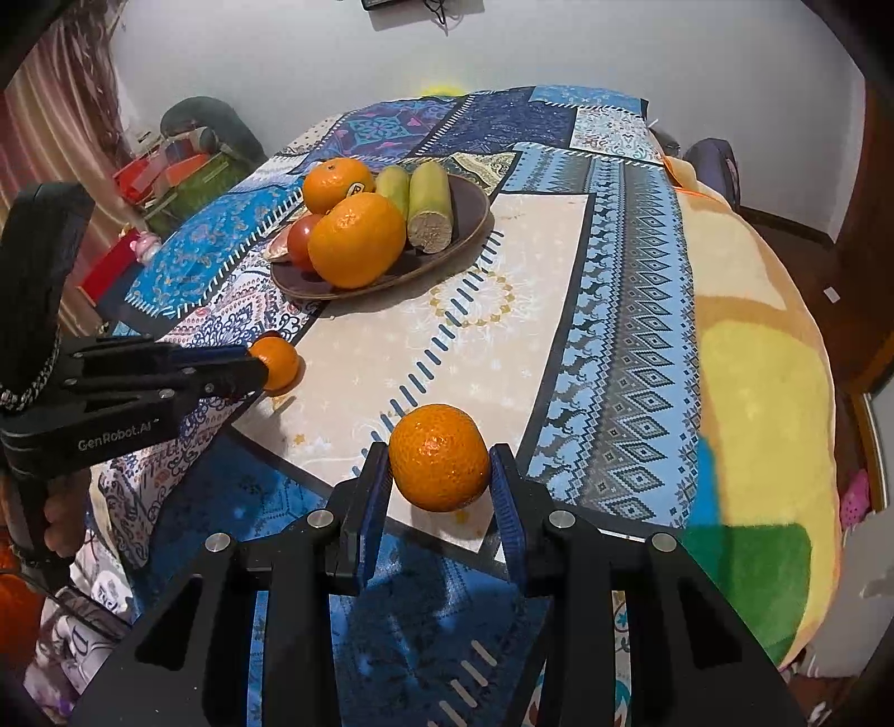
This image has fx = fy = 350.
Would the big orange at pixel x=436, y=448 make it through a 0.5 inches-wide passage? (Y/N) N
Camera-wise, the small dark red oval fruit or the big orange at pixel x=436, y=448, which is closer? the big orange
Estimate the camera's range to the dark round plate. 10.2 inches
